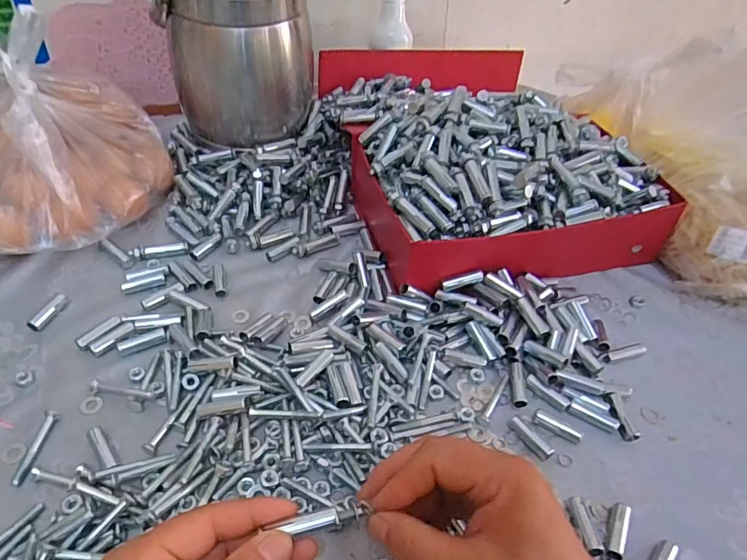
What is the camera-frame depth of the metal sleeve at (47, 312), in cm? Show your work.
Opposite edges: (31, 329), (66, 296)
Actual size across the view ≈ 4.3 cm
Apparent size = √((66 − 31)² + (329 − 296)²) = 48 px
Focal length ≈ 510 px
Depth = focal length × actual size ÷ apparent size = 510 × 4.3 ÷ 48 = 45.7 cm
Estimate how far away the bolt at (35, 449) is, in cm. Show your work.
Opposite edges: (54, 411), (14, 486)
Actual size across the view ≈ 6.2 cm
Apparent size = √((54 − 14)² + (486 − 411)²) = 85 px
Depth = focal length × actual size ÷ apparent size = 510 × 6.2 ÷ 85 = 37.2 cm
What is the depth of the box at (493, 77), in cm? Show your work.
Opposite edges: (354, 203), (685, 203)
Actual size across the view ≈ 38.9 cm
Apparent size = 685 − 354 = 331 px
Depth = focal length × actual size ÷ apparent size = 510 × 38.9 ÷ 331 = 59.9 cm
